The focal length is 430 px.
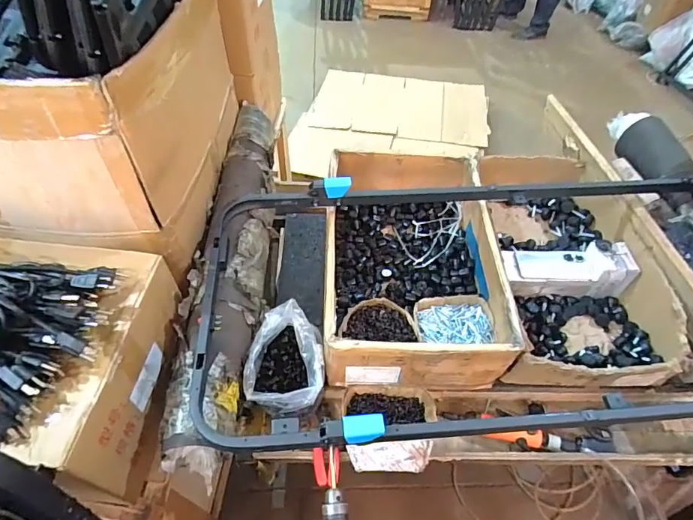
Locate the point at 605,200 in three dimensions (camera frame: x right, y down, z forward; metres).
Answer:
(0.637, -0.147, 1.051)

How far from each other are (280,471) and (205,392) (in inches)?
34.25

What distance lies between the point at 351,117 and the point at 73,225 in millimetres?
1907

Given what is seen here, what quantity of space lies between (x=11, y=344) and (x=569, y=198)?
1262 millimetres

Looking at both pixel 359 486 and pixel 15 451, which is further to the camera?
pixel 359 486

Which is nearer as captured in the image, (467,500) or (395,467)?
(395,467)

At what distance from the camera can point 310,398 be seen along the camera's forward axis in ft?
2.413

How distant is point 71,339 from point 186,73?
0.458 metres

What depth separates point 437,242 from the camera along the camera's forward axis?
1044mm

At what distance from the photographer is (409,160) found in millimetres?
1049

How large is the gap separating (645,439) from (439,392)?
0.429 meters

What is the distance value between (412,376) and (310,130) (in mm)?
1781

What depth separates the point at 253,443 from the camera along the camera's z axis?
578 millimetres

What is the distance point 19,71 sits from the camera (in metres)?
0.571

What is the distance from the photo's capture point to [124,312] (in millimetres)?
659

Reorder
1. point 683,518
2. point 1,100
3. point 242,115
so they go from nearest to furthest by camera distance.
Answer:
point 1,100 → point 242,115 → point 683,518

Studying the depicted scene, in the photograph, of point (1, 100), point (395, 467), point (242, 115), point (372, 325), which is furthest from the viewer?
point (242, 115)

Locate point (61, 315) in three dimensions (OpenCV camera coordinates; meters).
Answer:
(-0.382, 0.074, 0.572)

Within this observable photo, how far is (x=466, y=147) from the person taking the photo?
228.1 centimetres

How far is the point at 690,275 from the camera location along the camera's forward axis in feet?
2.806

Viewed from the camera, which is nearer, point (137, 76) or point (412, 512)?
point (137, 76)

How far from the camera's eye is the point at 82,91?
53.7cm

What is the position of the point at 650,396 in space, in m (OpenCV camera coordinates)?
(0.641, 0.288, 0.901)
